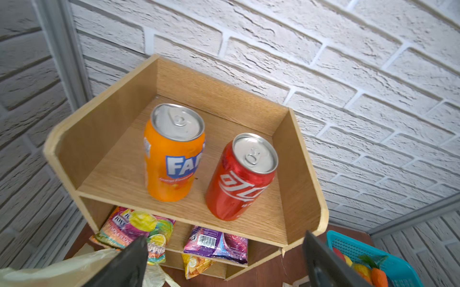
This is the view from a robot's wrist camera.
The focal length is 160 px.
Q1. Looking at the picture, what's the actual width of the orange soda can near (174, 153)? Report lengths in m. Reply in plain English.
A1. My estimate is 0.059 m.

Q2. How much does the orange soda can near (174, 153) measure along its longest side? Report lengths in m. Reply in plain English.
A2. I'd guess 0.125 m.

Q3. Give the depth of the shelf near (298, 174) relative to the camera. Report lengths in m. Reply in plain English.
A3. 0.264 m or so.

